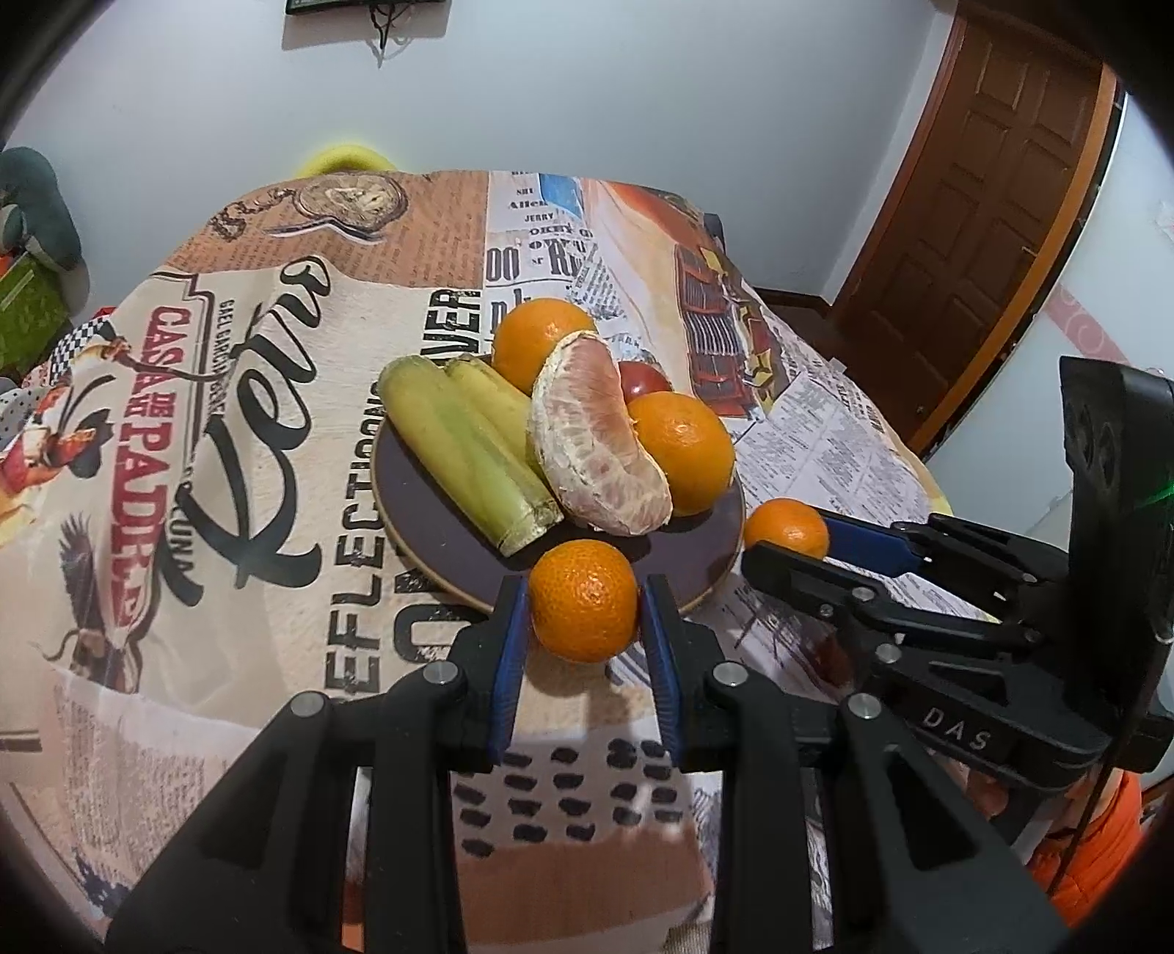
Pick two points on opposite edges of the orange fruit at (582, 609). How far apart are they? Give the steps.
Actual size ≈ 3.4 cm
Opposite edges: (582, 539), (582, 662)
Apparent size = 662 - 539 = 123 px
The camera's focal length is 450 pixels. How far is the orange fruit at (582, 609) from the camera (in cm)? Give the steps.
Distance from the camera = focal length * actual size / apparent size = 450 * 3.4 / 123 = 12.4 cm
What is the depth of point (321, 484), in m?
0.199
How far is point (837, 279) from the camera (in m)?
1.830
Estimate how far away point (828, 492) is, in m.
0.281
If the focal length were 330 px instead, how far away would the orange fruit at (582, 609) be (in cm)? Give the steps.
Distance from the camera = focal length * actual size / apparent size = 330 * 3.4 / 123 = 9.1 cm
